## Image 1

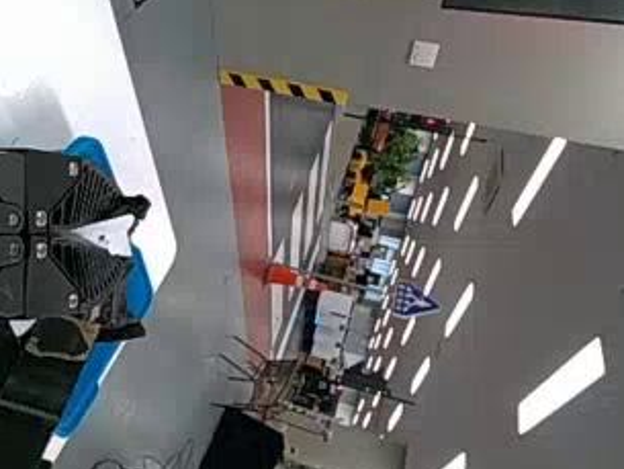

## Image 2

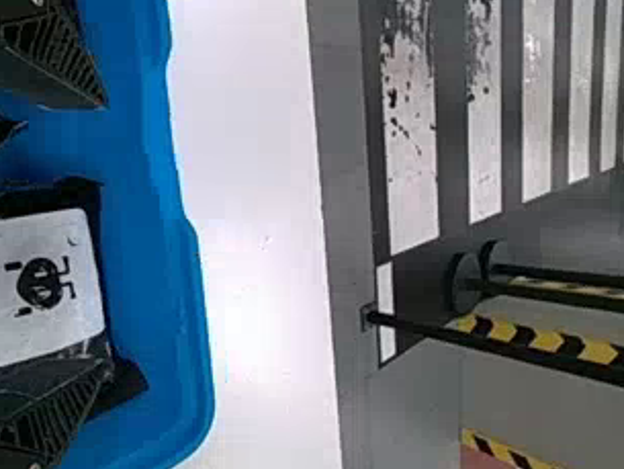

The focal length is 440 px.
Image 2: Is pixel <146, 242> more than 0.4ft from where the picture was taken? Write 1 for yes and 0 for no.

1

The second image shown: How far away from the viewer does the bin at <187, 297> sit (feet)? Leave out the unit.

0.7

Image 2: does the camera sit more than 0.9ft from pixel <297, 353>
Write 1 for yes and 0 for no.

1

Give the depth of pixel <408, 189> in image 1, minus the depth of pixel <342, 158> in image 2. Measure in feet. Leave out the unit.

29.3

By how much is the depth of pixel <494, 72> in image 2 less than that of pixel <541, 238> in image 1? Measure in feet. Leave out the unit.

6.2

